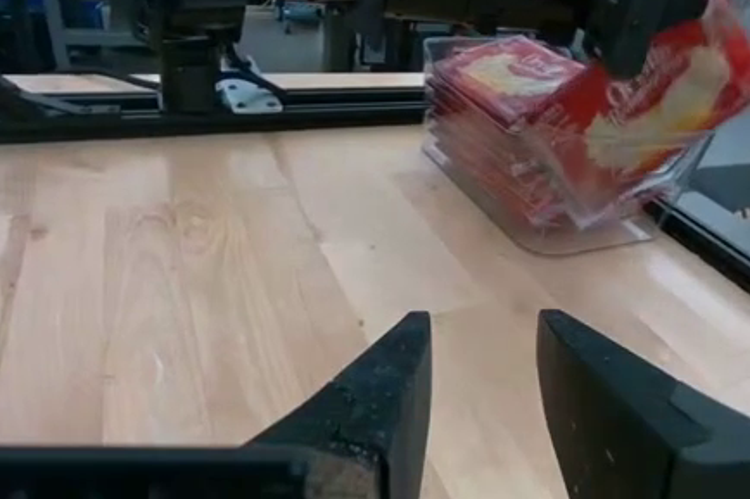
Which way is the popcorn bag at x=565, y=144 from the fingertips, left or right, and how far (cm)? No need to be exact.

About 8cm right, I think.

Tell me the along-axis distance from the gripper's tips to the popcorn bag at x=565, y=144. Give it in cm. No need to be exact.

30cm.

